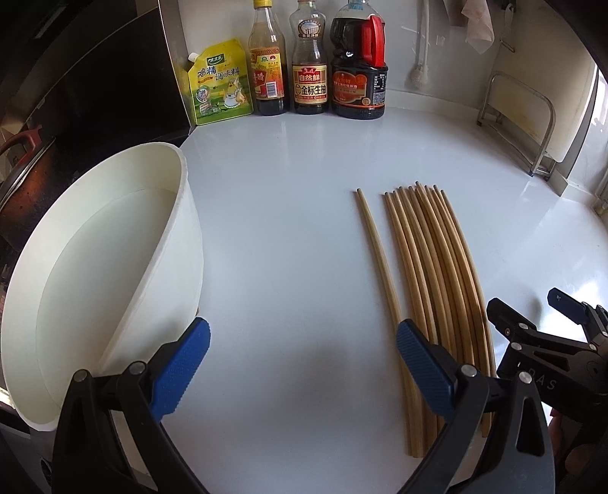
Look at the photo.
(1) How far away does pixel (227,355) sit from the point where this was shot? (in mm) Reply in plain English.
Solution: That's 145 millimetres.
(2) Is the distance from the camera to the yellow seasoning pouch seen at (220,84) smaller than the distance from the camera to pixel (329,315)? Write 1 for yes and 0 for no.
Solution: 0
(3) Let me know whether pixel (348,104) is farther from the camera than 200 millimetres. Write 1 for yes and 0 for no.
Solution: 1
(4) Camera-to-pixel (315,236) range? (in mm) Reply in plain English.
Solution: Close to 202 millimetres.
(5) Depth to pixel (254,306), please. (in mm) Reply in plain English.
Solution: Roughly 166 millimetres from the viewpoint.
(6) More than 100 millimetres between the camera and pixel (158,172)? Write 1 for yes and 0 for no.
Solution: 1
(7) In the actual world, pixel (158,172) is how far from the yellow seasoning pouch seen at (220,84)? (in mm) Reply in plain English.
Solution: The distance is about 292 millimetres.
